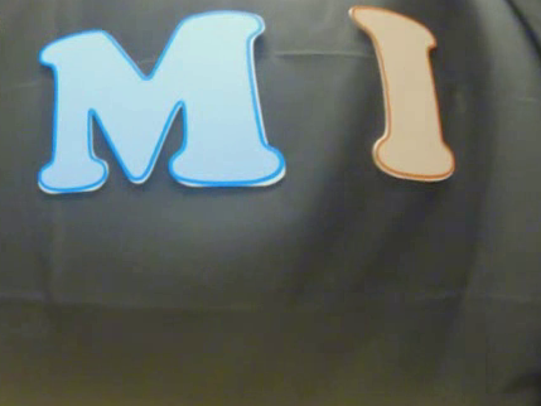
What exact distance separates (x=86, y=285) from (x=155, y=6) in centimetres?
56.1

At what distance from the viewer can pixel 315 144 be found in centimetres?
57.8

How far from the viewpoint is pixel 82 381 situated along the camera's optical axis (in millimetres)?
503

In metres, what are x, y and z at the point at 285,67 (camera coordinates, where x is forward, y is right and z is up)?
(0.601, 0.042, 0.236)

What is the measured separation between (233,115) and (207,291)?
28.7cm

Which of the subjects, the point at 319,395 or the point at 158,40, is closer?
the point at 319,395

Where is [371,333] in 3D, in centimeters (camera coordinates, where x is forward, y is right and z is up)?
(56.8, 16.2, -20.2)

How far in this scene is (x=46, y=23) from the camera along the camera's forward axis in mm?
625

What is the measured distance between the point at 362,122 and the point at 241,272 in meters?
0.31

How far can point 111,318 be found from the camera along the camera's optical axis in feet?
1.72

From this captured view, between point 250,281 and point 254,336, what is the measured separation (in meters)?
0.09

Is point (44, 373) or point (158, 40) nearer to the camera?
point (44, 373)

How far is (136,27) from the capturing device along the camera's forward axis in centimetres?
62.5

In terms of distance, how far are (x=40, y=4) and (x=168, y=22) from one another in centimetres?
27.8

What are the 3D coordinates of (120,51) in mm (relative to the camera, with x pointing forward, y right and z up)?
(613, -217, 301)

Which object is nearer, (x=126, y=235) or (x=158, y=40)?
(x=126, y=235)

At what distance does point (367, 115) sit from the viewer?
59.0cm

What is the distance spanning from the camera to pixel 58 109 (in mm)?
585

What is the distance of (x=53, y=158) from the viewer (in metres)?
0.57

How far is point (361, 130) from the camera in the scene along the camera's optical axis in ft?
1.92

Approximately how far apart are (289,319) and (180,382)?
18.9cm
